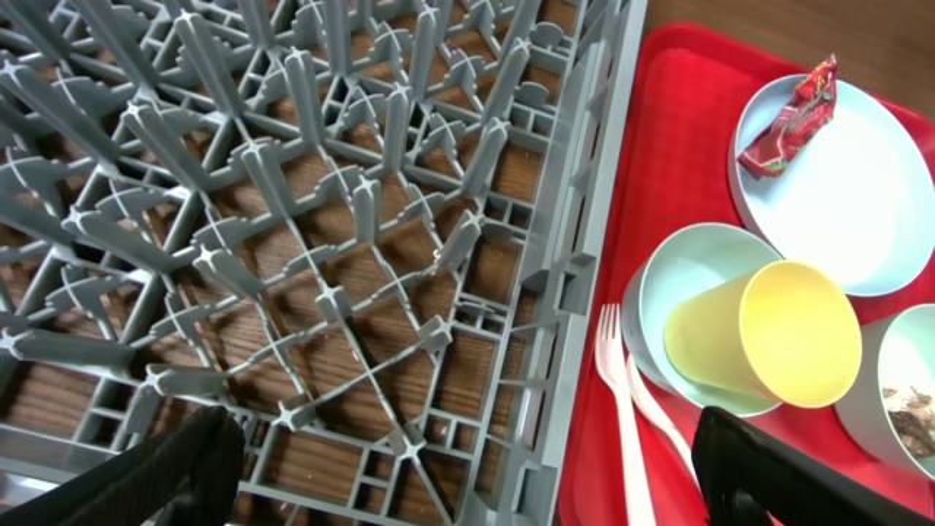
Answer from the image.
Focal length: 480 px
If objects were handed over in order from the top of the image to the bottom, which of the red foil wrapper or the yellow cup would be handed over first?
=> the red foil wrapper
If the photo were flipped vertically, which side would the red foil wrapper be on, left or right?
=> right
